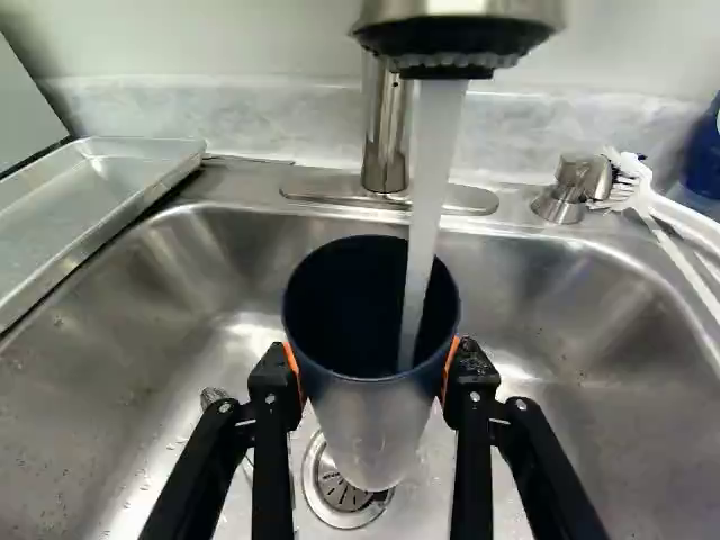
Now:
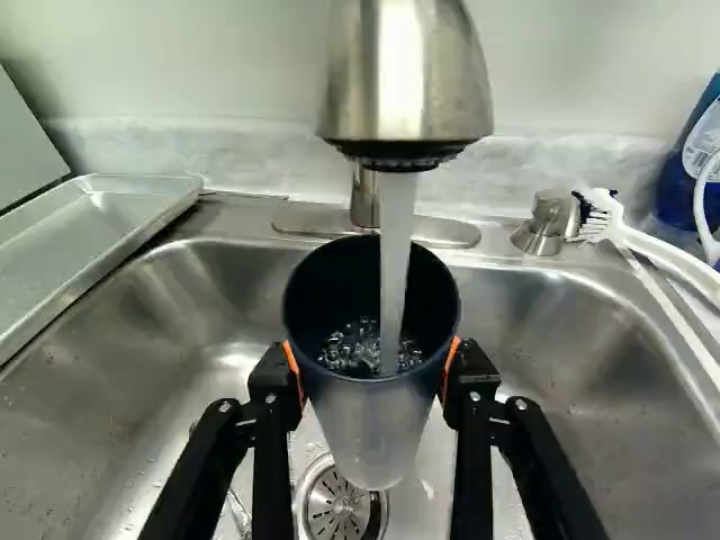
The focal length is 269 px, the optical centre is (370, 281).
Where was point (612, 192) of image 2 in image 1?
[640, 157]
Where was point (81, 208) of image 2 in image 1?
[81, 173]
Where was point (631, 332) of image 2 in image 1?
[653, 303]
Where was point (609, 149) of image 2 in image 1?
[638, 110]
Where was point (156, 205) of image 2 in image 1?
[159, 169]
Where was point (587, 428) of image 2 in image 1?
[598, 399]
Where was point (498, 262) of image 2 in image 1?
[516, 230]
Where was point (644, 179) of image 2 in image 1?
[672, 144]
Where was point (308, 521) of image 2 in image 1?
[318, 482]
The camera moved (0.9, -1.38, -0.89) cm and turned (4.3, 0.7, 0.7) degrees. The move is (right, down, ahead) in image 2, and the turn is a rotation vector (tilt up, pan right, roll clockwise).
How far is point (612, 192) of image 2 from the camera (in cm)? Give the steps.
Match in image 1: (640, 157)
Lens distortion: too large to triangulate
Depth by eye ≈ 31.0 cm
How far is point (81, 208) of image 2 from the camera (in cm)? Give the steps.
Match in image 1: (81, 173)
Lens distortion: too large to triangulate
Depth by eye ≈ 40.3 cm
